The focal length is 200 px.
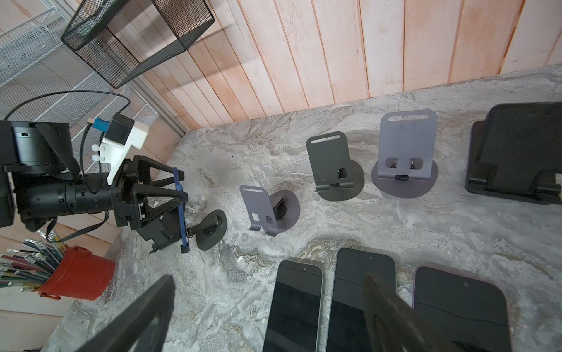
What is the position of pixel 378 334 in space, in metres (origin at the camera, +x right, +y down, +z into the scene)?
(0.046, 0.063, 0.083)

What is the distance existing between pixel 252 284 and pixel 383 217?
0.228 metres

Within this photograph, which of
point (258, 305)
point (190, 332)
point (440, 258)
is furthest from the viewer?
point (190, 332)

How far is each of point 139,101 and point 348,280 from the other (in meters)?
0.782

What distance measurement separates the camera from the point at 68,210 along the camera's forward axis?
0.274 meters

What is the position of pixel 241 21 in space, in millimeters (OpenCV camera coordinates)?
(-64, -317, 440)

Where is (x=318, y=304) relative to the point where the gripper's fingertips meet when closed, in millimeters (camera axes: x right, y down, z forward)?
(65, 113, 168)

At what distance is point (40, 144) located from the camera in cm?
24.9

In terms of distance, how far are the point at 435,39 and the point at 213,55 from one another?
1.590 ft

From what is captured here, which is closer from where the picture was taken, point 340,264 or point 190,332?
point 340,264

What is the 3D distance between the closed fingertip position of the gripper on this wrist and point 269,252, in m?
0.260

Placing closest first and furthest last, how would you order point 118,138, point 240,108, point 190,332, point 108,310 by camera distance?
point 118,138, point 190,332, point 108,310, point 240,108

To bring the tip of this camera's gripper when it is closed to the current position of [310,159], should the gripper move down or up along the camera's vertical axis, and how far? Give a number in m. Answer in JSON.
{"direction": "up", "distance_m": 0.072}

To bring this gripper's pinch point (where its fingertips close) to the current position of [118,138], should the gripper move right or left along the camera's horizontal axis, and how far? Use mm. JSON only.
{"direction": "left", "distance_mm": 210}

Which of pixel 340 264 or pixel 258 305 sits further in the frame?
pixel 258 305

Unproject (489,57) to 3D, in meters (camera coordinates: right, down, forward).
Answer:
(0.375, -0.183, 0.334)

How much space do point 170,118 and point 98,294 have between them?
1.891 feet

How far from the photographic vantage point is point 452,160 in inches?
11.30

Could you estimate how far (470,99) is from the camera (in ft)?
1.063

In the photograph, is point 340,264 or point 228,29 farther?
point 228,29

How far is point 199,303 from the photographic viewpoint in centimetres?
35.2

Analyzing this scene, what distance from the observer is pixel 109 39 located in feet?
1.703

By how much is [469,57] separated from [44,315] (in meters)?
1.124

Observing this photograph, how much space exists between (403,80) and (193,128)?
729 mm

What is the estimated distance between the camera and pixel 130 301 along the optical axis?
430 millimetres

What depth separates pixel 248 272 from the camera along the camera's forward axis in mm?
342

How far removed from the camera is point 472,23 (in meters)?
0.311
